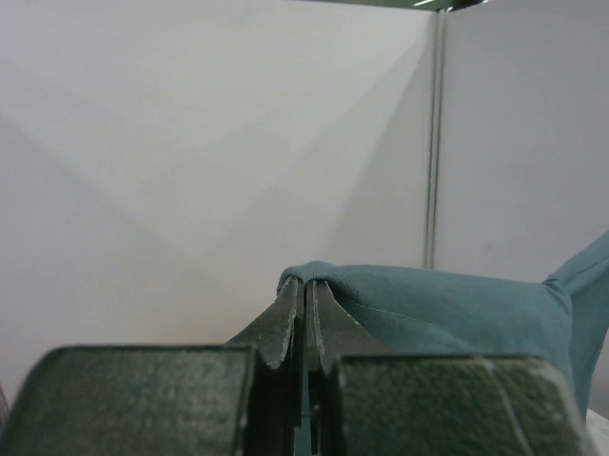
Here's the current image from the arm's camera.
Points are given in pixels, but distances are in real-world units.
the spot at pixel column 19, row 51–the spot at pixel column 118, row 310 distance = 0.53 meters
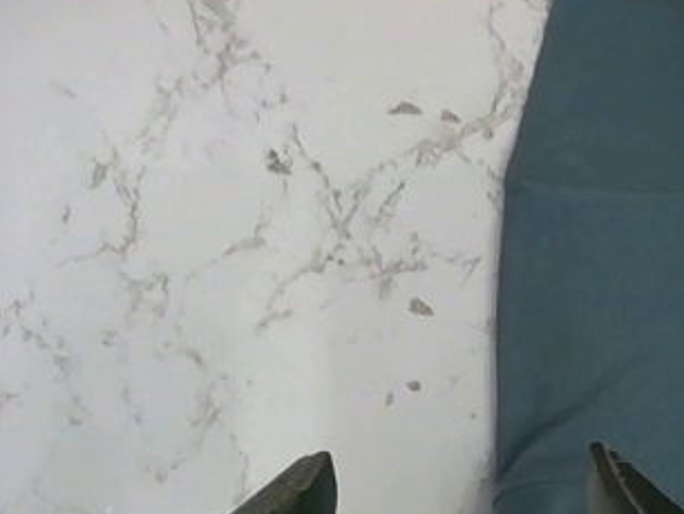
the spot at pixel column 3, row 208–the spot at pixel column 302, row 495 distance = 0.29 meters
